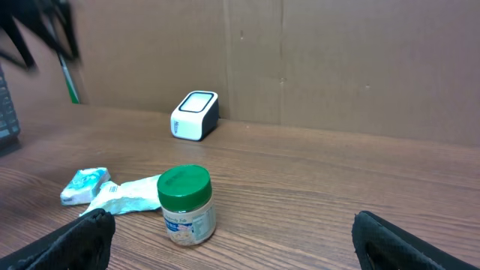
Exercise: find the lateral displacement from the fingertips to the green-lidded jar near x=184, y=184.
left: 6.6 centimetres
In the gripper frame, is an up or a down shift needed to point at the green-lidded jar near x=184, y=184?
down
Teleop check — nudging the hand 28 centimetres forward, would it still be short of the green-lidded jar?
no
